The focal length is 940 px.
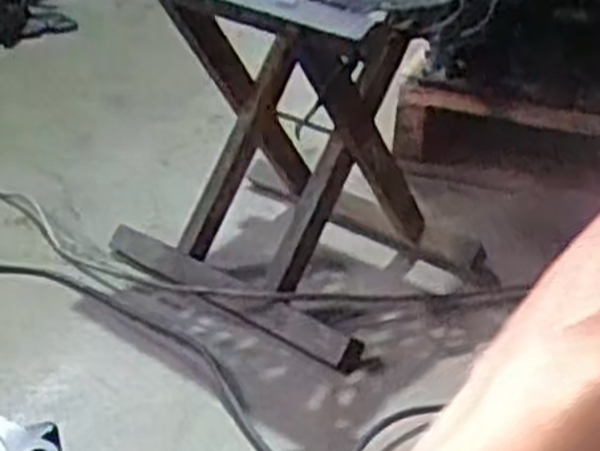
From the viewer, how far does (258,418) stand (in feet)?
2.483

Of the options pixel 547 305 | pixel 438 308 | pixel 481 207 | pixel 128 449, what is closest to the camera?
pixel 547 305

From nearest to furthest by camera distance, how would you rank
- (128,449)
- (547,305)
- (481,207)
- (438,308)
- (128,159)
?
(547,305) < (128,449) < (438,308) < (481,207) < (128,159)

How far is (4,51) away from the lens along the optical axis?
158.3 cm

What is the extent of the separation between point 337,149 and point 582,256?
574 mm

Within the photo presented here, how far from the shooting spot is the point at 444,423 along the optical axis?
28.5 centimetres

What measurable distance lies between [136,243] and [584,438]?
29.20 inches

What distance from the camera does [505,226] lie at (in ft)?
3.383

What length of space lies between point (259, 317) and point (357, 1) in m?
0.293

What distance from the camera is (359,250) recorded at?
3.242ft

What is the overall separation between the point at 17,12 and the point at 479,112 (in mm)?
902

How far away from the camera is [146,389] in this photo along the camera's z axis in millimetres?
781

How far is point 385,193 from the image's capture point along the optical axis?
94.0 cm

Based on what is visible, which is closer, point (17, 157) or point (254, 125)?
point (254, 125)

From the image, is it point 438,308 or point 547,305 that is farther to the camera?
point 438,308

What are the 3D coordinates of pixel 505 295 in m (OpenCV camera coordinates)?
(0.202, 0.069, 0.926)

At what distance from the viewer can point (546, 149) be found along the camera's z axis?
1110mm

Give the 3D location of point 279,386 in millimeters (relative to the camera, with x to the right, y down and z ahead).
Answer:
(-17, 136, 791)

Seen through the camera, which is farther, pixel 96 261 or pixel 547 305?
pixel 96 261

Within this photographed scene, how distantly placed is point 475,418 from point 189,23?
0.613m

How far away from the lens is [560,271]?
1.021ft

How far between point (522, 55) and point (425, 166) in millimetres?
176

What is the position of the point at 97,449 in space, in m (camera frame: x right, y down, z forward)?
(-0.154, 0.170, 0.717)
